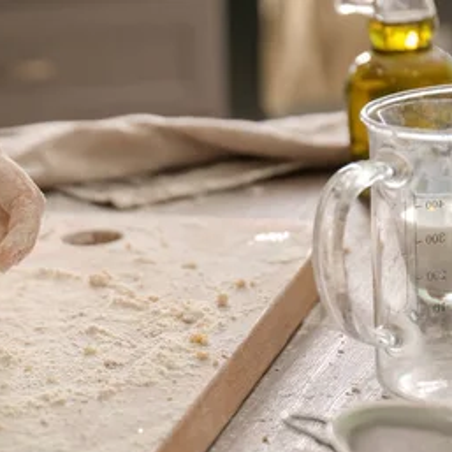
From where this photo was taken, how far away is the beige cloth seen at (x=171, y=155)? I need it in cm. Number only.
187.0
